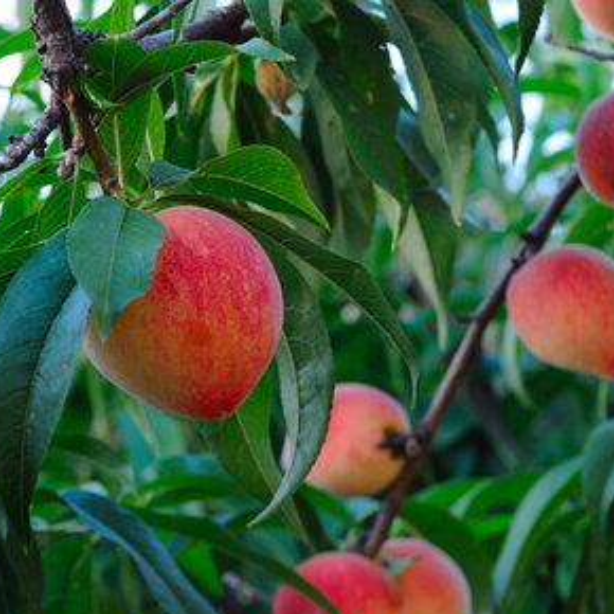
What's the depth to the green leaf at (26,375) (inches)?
24.2 in
